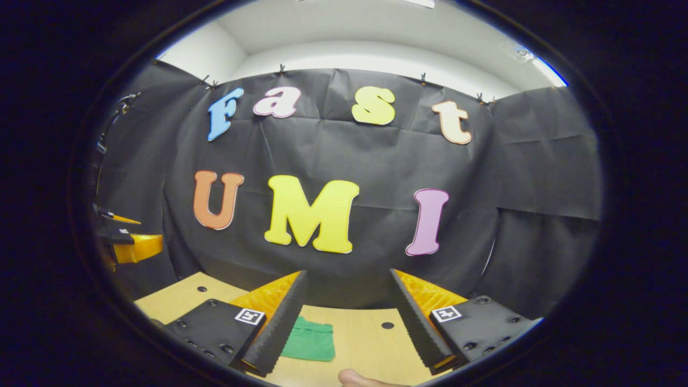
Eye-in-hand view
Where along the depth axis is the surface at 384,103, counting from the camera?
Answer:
about 668 mm
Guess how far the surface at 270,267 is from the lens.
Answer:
about 625 mm
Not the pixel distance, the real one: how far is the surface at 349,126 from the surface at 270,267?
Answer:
about 752 mm
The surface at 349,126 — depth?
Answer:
about 664 mm
